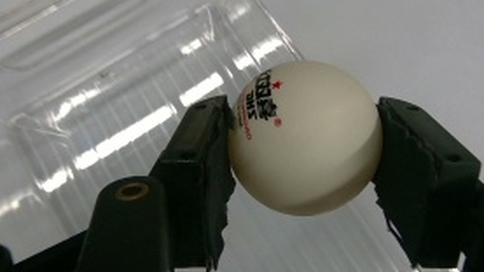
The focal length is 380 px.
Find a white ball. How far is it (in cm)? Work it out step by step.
Pixel: (306, 135)
Endpoints: (234, 126), (379, 151)
Size in the image = √((379 - 234)² + (151 - 126)²) = 147 px
Real size ≈ 3.6 cm
Distance from the camera = focal length × real size / size in the image = 380 × 3.6 / 147 = 9.3 cm
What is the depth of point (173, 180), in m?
0.074
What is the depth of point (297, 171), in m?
0.087
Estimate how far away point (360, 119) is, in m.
0.092
